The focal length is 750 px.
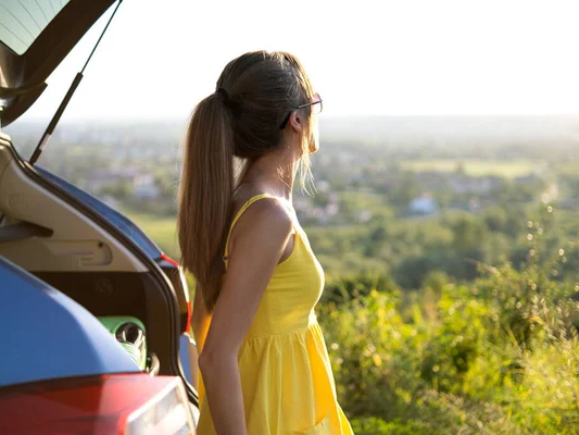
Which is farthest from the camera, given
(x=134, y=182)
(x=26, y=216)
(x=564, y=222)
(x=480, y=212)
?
(x=134, y=182)

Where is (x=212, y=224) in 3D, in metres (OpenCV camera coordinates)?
(-0.18, 0.02, 1.76)

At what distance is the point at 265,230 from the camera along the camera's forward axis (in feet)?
5.28

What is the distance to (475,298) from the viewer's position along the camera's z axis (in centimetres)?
482

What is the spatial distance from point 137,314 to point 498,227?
19.0 meters

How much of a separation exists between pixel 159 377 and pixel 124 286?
4.65 ft

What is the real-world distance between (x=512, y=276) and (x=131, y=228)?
2.35 m

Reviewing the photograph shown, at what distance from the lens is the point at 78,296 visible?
9.20 feet

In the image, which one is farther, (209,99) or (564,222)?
(564,222)

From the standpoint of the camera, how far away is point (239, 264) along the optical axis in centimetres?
158

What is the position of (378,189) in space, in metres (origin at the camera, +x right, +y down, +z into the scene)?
(3.55, -1.10, 29.96)

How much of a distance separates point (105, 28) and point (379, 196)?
2751 centimetres

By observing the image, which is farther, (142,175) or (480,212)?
(142,175)

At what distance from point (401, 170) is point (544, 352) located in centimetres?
2976

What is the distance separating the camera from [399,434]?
3804 mm

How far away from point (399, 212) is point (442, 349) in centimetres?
2288

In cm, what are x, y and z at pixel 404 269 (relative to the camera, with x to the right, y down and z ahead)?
(287, 129, 1877)

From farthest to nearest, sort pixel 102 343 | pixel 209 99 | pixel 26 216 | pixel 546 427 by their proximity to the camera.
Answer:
pixel 546 427, pixel 26 216, pixel 209 99, pixel 102 343

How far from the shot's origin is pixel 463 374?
4.42 m

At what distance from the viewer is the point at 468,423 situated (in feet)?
11.3

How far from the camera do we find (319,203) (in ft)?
83.9

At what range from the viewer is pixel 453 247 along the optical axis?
838 inches

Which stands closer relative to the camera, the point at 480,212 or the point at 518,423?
the point at 518,423
